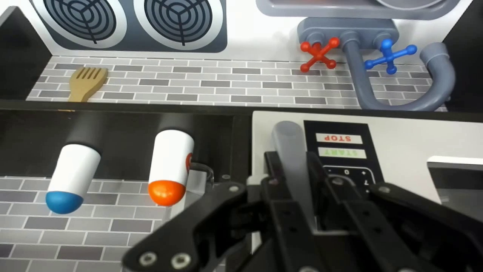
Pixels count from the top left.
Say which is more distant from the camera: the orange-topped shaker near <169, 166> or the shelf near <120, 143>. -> The shelf
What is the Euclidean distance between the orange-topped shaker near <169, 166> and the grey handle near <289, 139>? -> 9.7 centimeters
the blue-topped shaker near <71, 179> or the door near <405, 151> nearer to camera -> The door
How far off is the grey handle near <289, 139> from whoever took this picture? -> 17.1 centimeters
